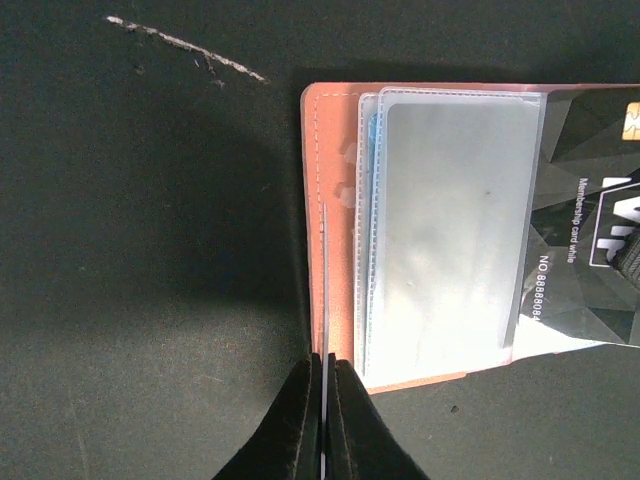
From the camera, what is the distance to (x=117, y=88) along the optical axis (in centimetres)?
10.1

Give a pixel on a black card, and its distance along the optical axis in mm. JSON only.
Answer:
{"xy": [590, 180], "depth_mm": 125}

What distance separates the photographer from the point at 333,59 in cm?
11.5

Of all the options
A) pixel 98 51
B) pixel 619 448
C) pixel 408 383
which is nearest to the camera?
pixel 98 51

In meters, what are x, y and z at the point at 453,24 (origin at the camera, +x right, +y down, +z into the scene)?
(0.042, -0.069, 0.122)

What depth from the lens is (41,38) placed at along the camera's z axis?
95 millimetres

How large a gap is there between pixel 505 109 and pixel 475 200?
0.099ft

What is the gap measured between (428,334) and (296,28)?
0.108 meters

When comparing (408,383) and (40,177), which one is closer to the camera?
(40,177)

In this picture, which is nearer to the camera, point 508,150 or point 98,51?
point 98,51

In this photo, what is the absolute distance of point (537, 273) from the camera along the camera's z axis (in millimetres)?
138

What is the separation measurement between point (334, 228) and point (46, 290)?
0.083 meters

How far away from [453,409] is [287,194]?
110 mm

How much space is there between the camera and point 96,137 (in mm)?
102

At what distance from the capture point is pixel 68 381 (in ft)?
0.373

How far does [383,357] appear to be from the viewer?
0.453ft

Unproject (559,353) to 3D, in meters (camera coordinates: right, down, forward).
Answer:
(0.102, 0.047, 0.166)

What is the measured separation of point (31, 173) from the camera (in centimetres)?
10.0

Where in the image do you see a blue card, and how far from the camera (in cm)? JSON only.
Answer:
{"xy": [370, 135], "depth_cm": 11.9}
